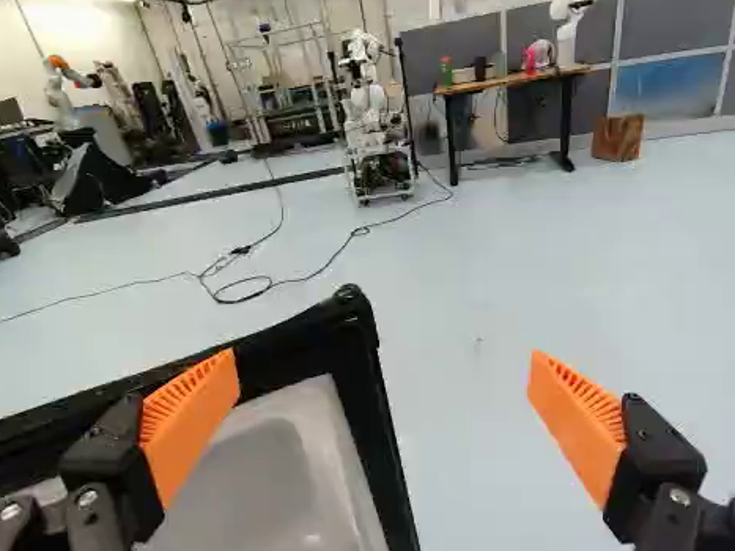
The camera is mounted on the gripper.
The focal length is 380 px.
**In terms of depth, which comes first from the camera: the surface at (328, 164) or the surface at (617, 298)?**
The surface at (617, 298)

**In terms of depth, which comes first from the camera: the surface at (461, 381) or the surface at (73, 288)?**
The surface at (461, 381)

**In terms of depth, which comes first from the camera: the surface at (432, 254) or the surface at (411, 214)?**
The surface at (432, 254)

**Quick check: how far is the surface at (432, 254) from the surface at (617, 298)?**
0.91 meters

